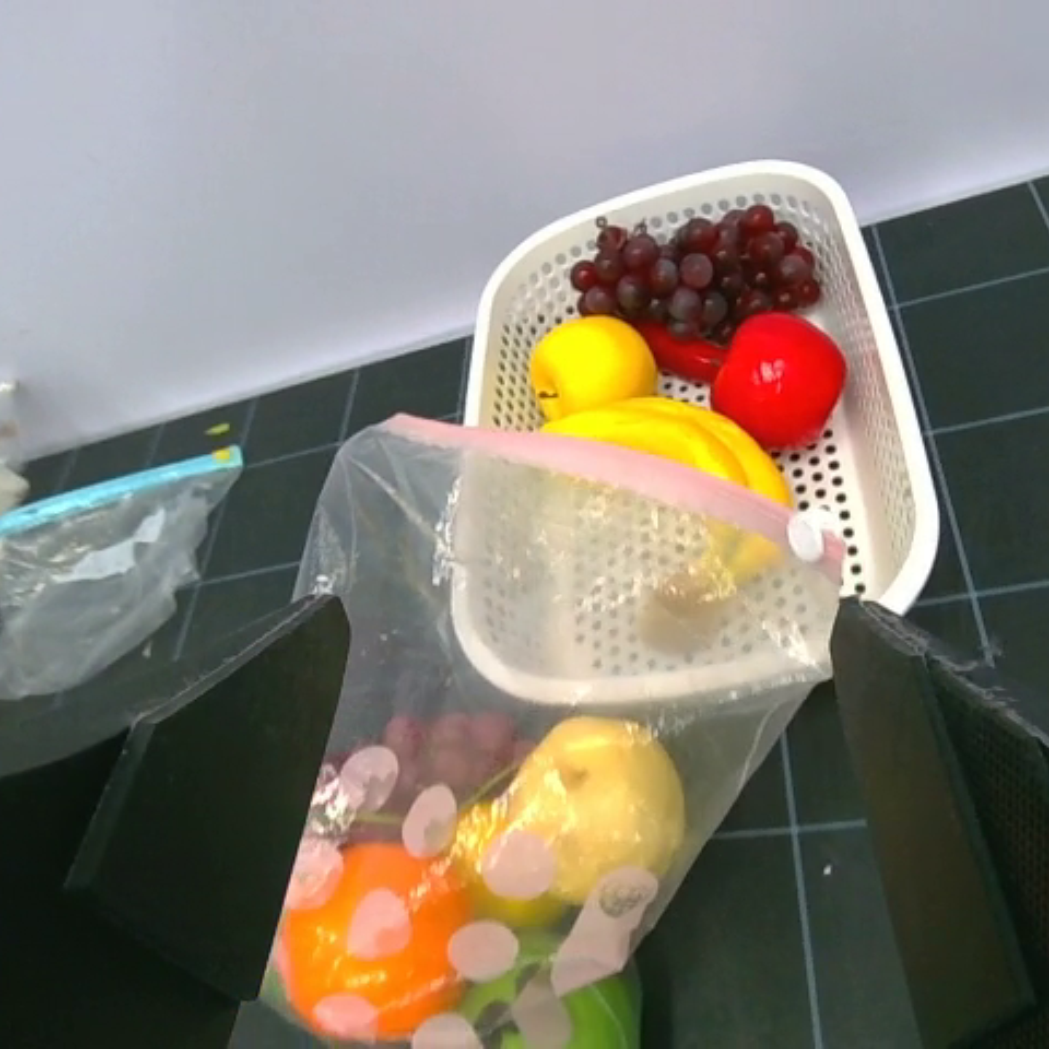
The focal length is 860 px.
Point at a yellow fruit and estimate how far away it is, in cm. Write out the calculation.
Location: (593, 361)
Edge pixels: (532, 378), (647, 348)
Size in pixels = √((647 − 532)² + (378 − 348)²) = 119 px
Real size ≈ 7.4 cm
Depth = focal length × real size / size in pixels = 860 × 7.4 / 119 = 53.5 cm
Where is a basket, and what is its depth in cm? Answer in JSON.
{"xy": [862, 475], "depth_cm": 48.6}
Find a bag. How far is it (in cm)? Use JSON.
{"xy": [95, 567], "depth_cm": 66.9}
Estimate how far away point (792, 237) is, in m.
0.542
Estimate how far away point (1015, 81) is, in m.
0.545
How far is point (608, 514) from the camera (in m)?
0.341
